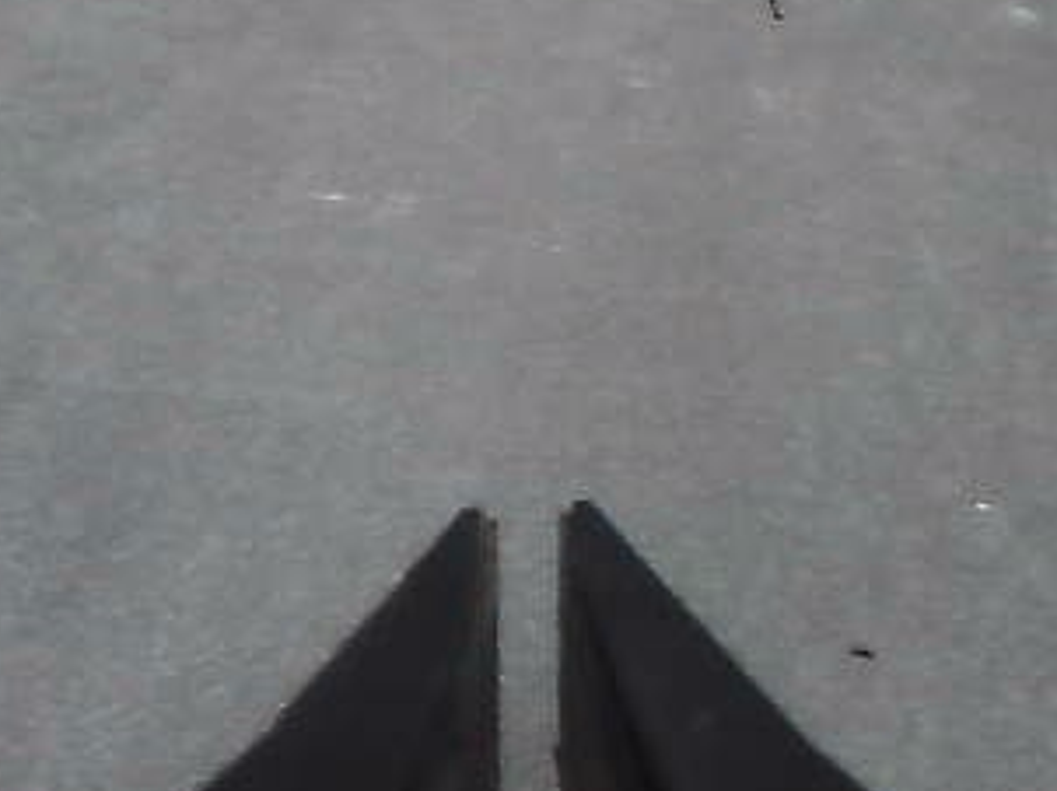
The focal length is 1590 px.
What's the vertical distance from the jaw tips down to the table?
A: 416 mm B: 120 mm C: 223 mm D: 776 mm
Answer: B
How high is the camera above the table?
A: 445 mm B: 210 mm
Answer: B
